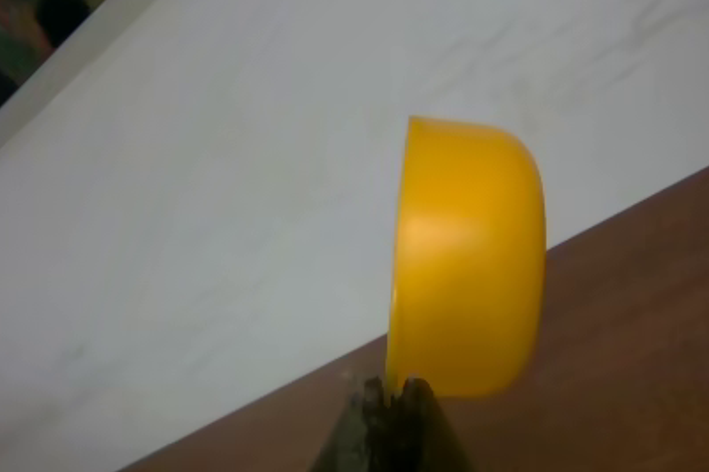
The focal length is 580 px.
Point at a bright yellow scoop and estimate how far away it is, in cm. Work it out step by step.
Pixel: (469, 257)
Opposite edges: (394, 253), (544, 266)
Span in the image = sqrt((544 - 394)**2 + (266 - 253)**2) = 151 px
Physical span ~ 2.9 cm
Depth = focal length * physical span / span in the image = 580 * 2.9 / 151 = 11.1 cm
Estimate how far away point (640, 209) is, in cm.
48.8
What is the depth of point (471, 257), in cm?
10.4
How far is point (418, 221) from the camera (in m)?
0.10
